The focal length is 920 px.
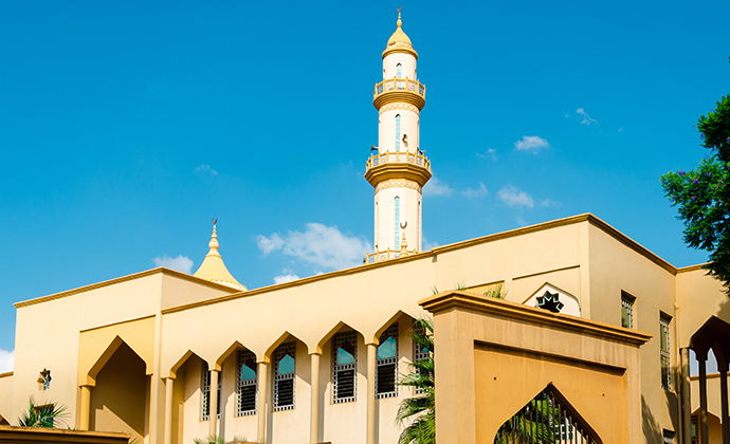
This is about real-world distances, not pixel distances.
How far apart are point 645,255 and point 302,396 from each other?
920 centimetres

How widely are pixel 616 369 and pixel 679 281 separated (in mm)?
11499

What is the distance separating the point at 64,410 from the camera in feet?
85.9

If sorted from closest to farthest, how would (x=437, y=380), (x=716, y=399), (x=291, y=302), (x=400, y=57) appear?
(x=437, y=380) < (x=291, y=302) < (x=716, y=399) < (x=400, y=57)

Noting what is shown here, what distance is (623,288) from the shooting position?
737 inches

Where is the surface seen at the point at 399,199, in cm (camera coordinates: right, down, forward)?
(126, -84, 3381)

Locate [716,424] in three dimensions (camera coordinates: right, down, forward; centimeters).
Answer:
(1156, 666, 3023)

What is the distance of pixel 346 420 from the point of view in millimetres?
22359

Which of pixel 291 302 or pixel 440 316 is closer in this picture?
pixel 440 316

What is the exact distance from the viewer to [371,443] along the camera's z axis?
67.4 ft

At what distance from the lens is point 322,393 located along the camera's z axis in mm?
23062

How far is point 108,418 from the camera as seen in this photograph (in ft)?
86.5

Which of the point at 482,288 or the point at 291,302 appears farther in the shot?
the point at 291,302

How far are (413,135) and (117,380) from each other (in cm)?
1432

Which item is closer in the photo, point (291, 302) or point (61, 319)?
point (291, 302)

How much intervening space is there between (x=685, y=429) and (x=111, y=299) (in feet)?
51.4

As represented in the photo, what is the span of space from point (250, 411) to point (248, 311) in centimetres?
289

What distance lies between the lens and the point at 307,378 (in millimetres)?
23297

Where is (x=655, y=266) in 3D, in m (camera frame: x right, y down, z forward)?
(6.34, 0.98, 20.09)

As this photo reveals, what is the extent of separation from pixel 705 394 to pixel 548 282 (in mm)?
5769

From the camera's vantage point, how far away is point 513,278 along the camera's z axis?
18.7m

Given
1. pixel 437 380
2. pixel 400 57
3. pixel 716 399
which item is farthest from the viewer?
pixel 400 57

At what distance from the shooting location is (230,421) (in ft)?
81.3
